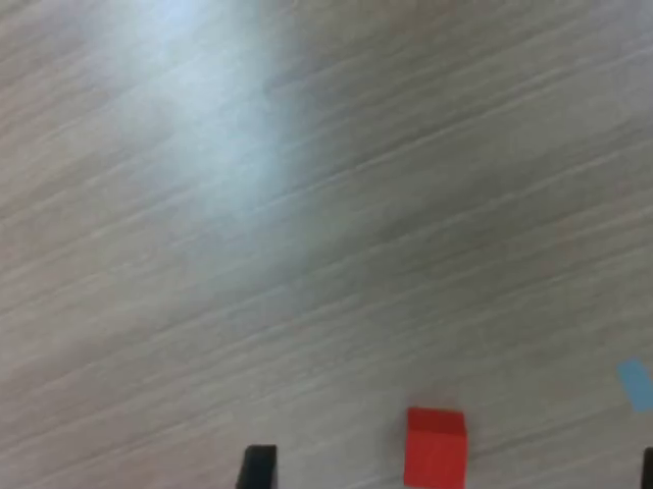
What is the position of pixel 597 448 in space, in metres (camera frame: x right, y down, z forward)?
(0.122, 0.091, 0.282)

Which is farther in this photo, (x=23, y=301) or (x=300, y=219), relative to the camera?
(x=23, y=301)

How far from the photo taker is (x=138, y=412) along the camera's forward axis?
312mm

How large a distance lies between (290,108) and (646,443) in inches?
8.55

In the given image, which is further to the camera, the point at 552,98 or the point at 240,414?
the point at 240,414

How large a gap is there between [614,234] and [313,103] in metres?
0.14

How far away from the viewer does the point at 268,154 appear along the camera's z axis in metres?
0.28

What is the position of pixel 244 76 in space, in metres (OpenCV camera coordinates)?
(-0.036, -0.076, 0.280)

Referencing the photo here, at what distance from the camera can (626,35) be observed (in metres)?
0.26

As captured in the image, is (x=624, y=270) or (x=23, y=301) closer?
(x=624, y=270)

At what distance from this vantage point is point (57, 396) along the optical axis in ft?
1.04

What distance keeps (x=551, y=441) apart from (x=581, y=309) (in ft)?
0.20

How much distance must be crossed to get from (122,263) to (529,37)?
0.21 metres

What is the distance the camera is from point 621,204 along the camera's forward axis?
26.6cm

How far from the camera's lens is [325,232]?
28.5 centimetres

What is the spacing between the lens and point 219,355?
0.30 meters

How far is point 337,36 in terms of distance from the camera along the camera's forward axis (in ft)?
0.89

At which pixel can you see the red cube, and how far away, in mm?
(436, 445), 266 mm
